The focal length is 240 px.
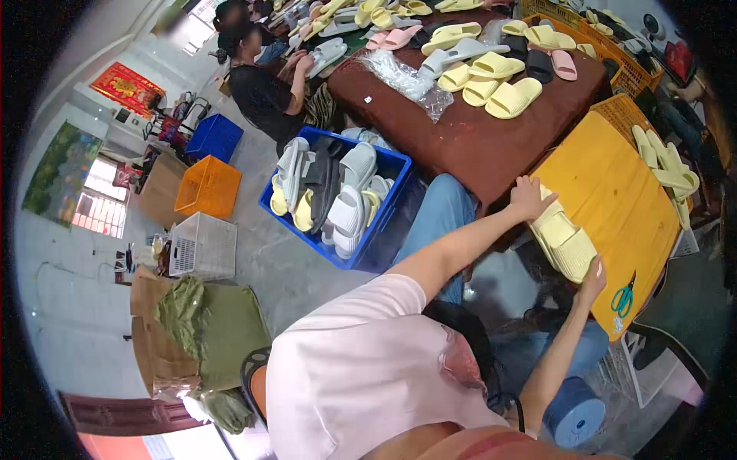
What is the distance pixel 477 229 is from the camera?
0.439 m

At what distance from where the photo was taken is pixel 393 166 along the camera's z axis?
1.085 metres

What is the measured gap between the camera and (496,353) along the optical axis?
491 millimetres

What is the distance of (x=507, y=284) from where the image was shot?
36.99 inches

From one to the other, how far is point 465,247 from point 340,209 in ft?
1.568

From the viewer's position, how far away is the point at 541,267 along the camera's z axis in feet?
2.906

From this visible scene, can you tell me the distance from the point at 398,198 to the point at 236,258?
155.5cm

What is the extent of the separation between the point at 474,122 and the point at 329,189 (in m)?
0.535

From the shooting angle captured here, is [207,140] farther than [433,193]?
Yes

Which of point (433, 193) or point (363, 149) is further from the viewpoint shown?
point (363, 149)

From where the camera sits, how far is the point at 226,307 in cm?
115.5

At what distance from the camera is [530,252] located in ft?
3.039

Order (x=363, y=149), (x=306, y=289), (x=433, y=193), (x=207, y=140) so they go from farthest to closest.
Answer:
(x=207, y=140), (x=306, y=289), (x=363, y=149), (x=433, y=193)

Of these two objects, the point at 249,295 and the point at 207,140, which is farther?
the point at 207,140

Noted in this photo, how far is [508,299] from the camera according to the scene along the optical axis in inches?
36.57

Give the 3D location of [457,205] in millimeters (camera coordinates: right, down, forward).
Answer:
(210, -74, 608)

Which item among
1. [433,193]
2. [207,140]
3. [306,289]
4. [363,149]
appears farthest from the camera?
[207,140]

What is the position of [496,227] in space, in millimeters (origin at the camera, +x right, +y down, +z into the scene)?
(247, -13, 452)

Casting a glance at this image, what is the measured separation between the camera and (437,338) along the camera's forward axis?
292 mm

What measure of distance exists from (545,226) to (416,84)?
2.062 feet

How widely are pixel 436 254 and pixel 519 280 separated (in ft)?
2.563

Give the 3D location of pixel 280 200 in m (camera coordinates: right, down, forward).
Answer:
(-0.449, -0.154, 1.018)

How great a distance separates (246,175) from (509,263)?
88.76 inches
